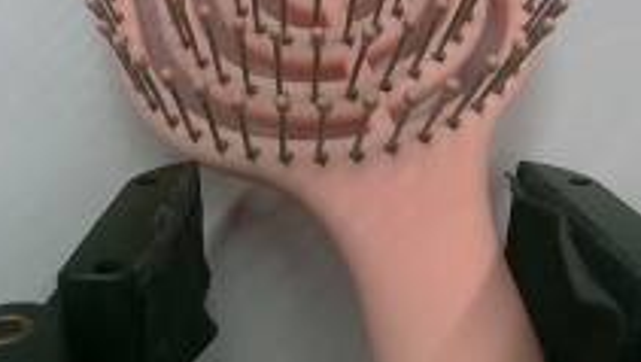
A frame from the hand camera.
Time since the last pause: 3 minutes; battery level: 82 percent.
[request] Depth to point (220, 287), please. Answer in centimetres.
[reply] 10.7
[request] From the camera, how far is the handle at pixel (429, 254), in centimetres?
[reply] 7.9
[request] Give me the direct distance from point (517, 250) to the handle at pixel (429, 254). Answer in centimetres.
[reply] 1.5
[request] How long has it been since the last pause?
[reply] It has been 3 minutes since the last pause.
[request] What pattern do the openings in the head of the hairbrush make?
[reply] The openings form curved, roughly concentric bands.
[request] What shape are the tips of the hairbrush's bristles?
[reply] Small round balls
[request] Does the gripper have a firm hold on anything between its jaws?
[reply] No, its jaws are open on either side of a pink hairbrush, with a clear gap on the left.
